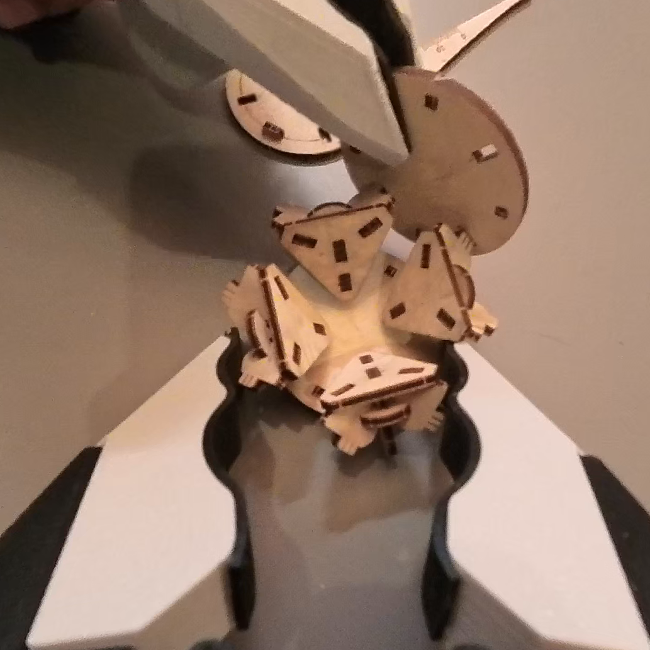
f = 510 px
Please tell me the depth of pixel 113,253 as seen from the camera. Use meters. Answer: Roughly 0.166 m.
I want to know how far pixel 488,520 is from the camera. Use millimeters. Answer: Roughly 73 mm.
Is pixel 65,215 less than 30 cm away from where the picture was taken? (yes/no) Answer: Yes.
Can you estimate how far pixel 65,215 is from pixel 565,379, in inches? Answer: Roughly 6.5 in.
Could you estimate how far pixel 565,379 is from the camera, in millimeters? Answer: Roughly 154 mm.
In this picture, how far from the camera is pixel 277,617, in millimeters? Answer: Roughly 132 mm.
